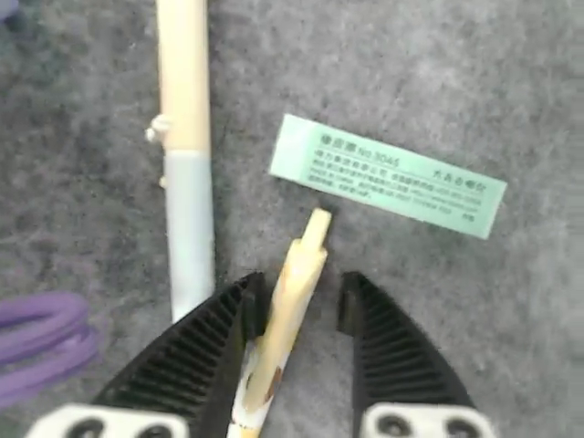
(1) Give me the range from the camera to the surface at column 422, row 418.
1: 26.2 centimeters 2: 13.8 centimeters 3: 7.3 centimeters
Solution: 3
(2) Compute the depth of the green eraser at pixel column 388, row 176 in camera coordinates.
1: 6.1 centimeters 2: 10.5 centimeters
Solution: 2
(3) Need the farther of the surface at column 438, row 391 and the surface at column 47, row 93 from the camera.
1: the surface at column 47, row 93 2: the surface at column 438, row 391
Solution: 1
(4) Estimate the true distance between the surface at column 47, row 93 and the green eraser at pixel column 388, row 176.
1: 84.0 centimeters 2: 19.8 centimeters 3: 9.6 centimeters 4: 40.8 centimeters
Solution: 3
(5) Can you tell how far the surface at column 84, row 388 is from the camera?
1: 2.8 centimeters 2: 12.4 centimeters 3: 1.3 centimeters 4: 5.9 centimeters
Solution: 2
